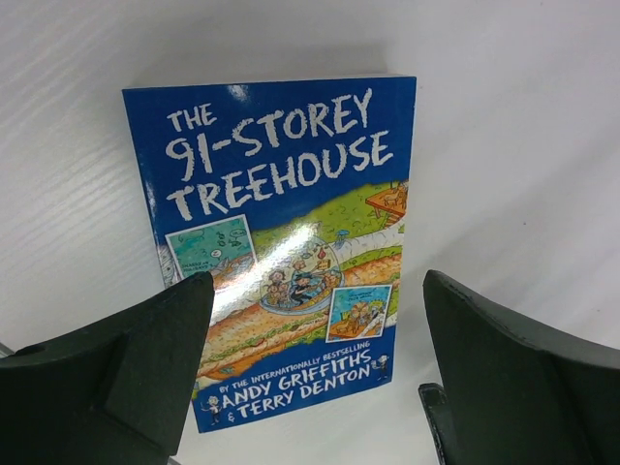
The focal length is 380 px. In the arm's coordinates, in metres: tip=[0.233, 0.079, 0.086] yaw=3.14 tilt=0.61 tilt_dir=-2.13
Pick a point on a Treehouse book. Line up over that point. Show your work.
Treehouse book: at (276, 184)
Spot straight below the gripper: (284, 238)
Gap right in the picture ~ -0.003 m
Gap up in the picture ~ 0.028 m
Picture right, in the arm's axes = (cos(yaw), sin(yaw)) = (cos(3.14), sin(3.14)) = (-1.000, 0.002)
Picture up, in the arm's axes = (-sin(yaw), cos(yaw)) = (-0.002, -1.000)
Move = gap right * picture right + gap up * picture up = -0.003 * (-1.000, 0.002) + 0.028 * (-0.002, -1.000) = (0.003, -0.028) m
Target = tip + move = (0.233, 0.079) + (0.003, -0.028) = (0.236, 0.051) m
Distance to move = sqrt(0.003**2 + (-0.028)**2) = 0.028 m
Already lined up (within 0.02 m)? 0.028 >= 0.02, so no
